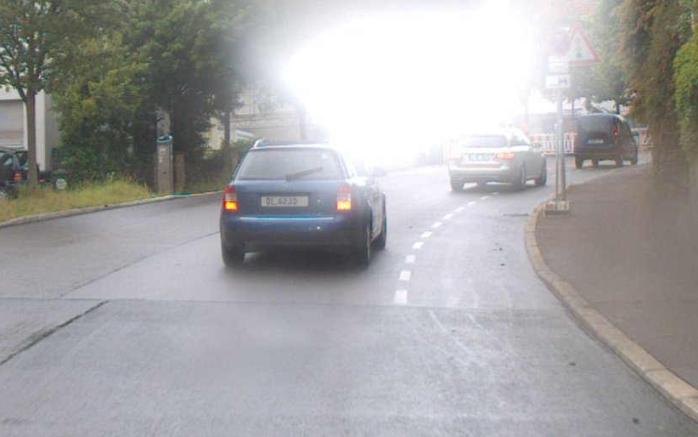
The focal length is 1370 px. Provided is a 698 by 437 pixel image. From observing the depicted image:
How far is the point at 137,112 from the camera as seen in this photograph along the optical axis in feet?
133

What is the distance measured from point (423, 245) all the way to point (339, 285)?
4.87 metres

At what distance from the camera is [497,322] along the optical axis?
1128 cm

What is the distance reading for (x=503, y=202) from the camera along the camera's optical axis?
90.8 feet

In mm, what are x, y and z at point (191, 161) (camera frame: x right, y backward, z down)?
(-5341, -46233, -1830)

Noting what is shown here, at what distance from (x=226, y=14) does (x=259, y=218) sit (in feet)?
79.9

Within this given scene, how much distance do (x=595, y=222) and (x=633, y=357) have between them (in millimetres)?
12499

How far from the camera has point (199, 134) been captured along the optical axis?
46.4m

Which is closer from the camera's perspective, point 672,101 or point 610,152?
point 672,101

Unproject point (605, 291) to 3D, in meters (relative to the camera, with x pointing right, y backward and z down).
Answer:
(2.26, -12.40, 0.61)

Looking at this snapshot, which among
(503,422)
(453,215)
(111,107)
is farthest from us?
(111,107)

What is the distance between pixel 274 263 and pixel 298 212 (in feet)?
4.59

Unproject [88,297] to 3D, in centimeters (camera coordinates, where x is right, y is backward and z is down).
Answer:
(-238, -1248, 69)

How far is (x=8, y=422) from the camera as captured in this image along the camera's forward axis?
23.2ft

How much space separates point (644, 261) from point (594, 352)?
5.96 metres

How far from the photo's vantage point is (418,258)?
1703cm

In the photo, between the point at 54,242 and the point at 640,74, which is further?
the point at 640,74

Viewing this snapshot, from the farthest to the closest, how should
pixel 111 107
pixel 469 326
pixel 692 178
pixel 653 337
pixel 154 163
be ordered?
1. pixel 154 163
2. pixel 111 107
3. pixel 692 178
4. pixel 469 326
5. pixel 653 337

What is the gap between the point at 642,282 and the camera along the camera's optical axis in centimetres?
1313

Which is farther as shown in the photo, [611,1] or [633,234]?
[611,1]

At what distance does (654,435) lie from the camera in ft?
23.3

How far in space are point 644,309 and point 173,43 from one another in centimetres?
2872

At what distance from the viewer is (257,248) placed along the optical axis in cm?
1525
